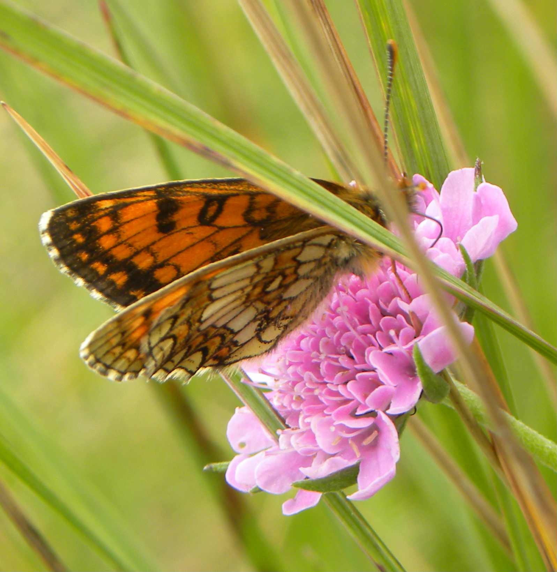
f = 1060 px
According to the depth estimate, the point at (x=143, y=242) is 7.0 cm from the camera.
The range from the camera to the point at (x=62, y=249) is 6.9 cm.
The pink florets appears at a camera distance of 6.6 cm.
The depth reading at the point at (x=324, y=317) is 6.9 cm.
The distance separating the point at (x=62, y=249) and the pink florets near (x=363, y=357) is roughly 2.1 cm.
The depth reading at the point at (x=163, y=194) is 6.9 cm.
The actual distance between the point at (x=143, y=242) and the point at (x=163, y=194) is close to 0.4 cm.
